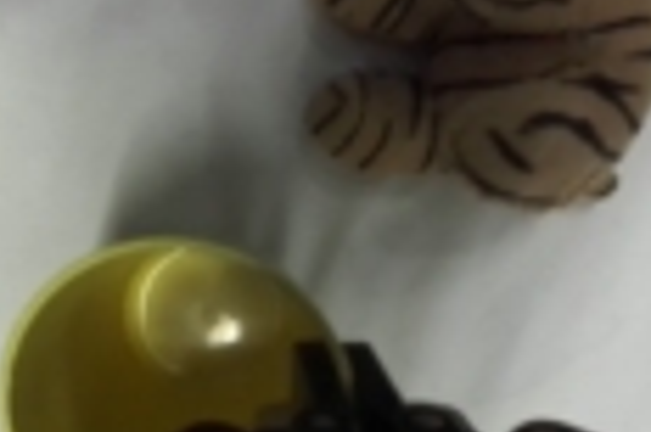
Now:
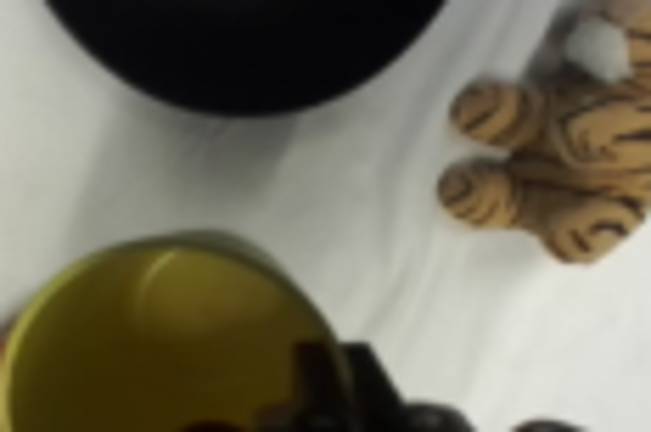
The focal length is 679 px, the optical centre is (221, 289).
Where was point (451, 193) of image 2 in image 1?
[320, 116]
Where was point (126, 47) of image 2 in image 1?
out of view
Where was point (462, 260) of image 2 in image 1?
[362, 234]
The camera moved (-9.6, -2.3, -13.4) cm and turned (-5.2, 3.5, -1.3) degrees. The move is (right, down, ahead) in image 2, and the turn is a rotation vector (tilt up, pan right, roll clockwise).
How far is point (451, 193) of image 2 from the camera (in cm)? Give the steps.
Same point in image 1: (320, 116)
Lens distortion: small
Corrected for the turn = (320, 116) rotated by (5.2, -3.5, 1.3) degrees = (285, 52)
Shift in x = 285 − 451 = -166 px
Pixels from centre = 285 − 221 = 64 px
Depth = (focal length × move right − pixels from centre × move ahead) / shift = (679 × (-9.6) − 64 × (-13.4)) / (-166) = (-6518.4 − (-857.6)) / (-166) = -5660.8 / (-166) = 34.1 cm
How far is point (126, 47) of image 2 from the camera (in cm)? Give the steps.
Same point in image 1: out of view, so can't triangulate
Depth by eye ≈ 26.8 cm
